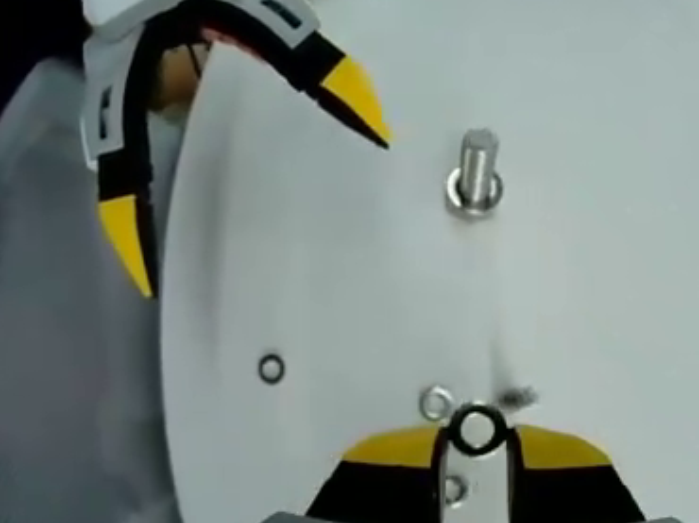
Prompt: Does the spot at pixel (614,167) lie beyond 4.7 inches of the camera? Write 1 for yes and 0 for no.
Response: 1

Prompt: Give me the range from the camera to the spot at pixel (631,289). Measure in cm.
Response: 20.4 centimeters

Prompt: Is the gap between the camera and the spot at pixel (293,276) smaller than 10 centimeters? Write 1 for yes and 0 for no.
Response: 0

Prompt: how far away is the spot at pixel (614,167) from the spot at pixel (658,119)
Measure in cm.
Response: 7.9 centimeters

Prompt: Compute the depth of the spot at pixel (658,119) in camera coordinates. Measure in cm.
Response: 24.3 centimeters

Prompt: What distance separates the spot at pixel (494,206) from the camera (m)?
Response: 0.227 meters

